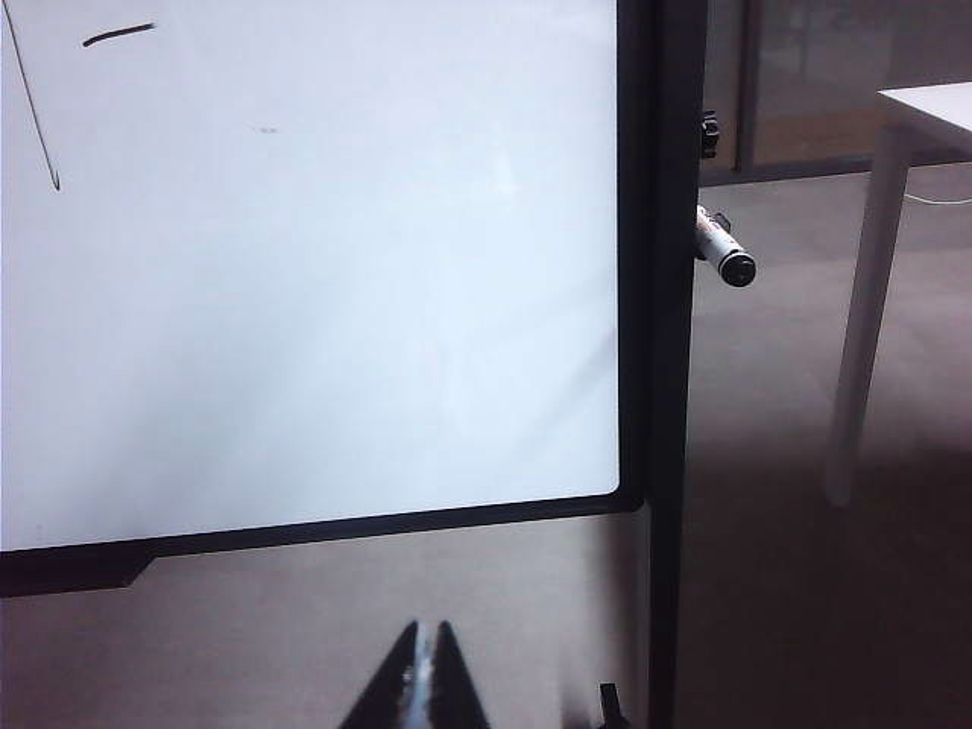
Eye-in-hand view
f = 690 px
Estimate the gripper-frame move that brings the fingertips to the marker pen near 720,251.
11.3 cm to the right, 4.8 cm down and 25.6 cm forward
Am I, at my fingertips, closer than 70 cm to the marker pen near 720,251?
yes
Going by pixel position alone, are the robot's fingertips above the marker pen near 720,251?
no
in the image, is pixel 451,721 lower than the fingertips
yes
